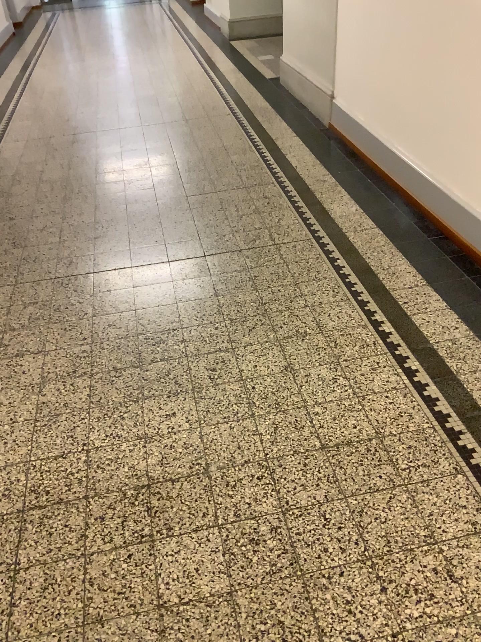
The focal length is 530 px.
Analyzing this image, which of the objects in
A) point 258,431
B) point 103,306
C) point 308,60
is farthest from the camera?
point 308,60

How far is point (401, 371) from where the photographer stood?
212 centimetres

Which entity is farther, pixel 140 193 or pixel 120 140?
pixel 120 140

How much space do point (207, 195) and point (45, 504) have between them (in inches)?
92.3

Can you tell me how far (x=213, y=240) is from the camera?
3.06 metres

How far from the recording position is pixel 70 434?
197 cm

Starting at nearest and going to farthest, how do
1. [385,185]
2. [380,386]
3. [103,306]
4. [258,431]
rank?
1. [258,431]
2. [380,386]
3. [103,306]
4. [385,185]

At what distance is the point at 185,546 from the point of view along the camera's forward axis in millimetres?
1583

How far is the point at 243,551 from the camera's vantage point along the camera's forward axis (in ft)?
5.12

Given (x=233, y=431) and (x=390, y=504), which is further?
(x=233, y=431)

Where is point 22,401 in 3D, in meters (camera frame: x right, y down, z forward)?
(-0.86, 0.35, 2.12)

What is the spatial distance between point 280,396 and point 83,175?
2674 millimetres

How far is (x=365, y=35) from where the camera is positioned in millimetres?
3543

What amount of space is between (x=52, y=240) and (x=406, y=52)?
232cm

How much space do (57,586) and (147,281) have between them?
5.14 feet

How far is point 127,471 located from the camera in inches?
71.5

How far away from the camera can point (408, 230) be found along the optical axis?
3006 millimetres

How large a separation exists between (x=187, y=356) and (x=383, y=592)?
118 cm

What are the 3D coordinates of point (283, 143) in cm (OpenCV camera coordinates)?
(35, -137, 427)

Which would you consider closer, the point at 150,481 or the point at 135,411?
the point at 150,481

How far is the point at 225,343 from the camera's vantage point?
2.33m

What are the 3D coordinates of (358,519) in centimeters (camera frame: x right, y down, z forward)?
(36, 62, 162)

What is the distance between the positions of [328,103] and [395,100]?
4.34 feet
